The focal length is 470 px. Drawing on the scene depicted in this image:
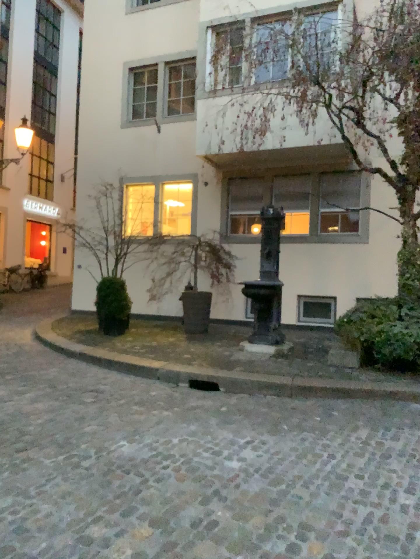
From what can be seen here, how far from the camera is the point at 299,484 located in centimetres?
284

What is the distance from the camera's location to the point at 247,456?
3.25m

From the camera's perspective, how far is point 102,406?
4254 millimetres

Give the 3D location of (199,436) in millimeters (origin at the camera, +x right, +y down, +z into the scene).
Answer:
(-77, 1256, 3594)

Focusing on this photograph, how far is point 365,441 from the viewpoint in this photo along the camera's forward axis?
361 cm

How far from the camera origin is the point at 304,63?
15.1 feet

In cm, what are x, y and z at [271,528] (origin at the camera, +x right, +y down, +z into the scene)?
(31, 129, 236)

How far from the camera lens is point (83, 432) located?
3.59 m

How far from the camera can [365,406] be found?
4.63 m

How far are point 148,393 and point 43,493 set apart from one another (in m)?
2.22

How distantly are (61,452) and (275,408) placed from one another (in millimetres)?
2092

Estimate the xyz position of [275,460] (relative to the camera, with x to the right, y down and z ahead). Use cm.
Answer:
(45, 128, 318)

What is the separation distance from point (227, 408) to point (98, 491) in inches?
75.8

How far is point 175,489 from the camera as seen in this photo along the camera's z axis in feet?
8.98

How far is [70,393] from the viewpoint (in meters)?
4.64
